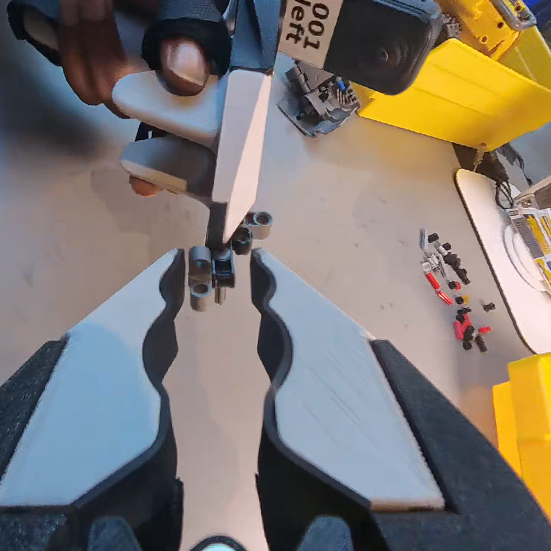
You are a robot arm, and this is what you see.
What's the z-distance of the spot at (165, 211) from the camera? Round it. Don't use digits.
Answer:
twenty-six centimetres
Say how far the spot at (443, 531) is from the spot at (236, 443). Round it. Don't use digits.
Answer:
seventeen centimetres
I'm checking: the spot at (235, 438) further than 50 centimetres from the camera? True or false?
Answer:
false
Depth of the spot at (506, 335) from the viewer? Round it. Don't use digits.
Answer:
forty-five centimetres
Estimate the distance from the camera to the spot at (125, 213). Round it. Don't use digits.
Answer:
twenty-four centimetres
the spot at (236, 443) vs the spot at (443, 531), which is further away
Answer:
the spot at (236, 443)
